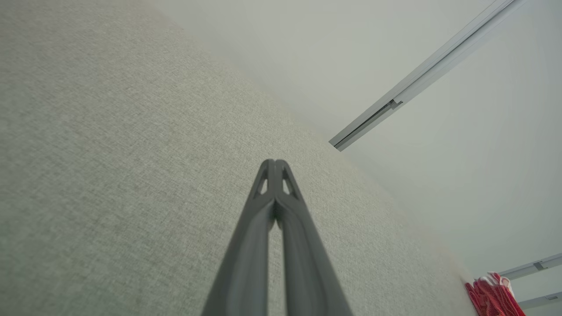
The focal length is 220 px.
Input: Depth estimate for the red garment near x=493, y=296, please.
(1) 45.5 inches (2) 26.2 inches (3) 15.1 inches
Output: 3
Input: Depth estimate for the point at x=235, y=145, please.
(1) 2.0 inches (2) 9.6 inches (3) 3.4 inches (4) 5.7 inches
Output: 2
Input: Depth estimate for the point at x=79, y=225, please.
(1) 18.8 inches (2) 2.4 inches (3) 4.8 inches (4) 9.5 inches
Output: 3
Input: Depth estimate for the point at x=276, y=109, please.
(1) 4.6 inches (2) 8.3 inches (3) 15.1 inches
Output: 3
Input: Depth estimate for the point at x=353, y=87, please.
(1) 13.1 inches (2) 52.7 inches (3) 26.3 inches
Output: 3
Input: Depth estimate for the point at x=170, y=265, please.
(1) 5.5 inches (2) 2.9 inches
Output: 1
